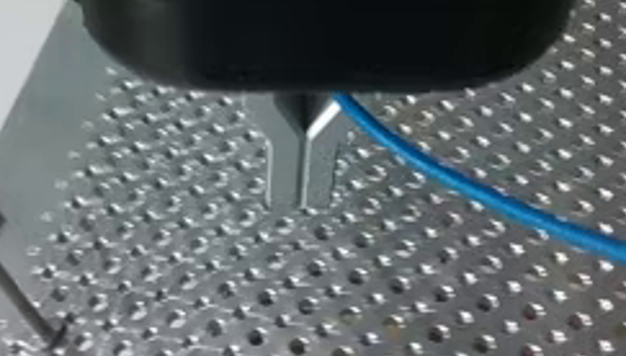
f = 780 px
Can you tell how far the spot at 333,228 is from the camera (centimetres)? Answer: Somewhere near 39.4 centimetres.
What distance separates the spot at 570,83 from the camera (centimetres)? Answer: 44.1 centimetres from the camera.
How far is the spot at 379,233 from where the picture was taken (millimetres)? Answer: Estimated at 393 millimetres.
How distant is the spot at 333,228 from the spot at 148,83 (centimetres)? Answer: The distance is about 14.2 centimetres.
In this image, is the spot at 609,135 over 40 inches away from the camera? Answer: No
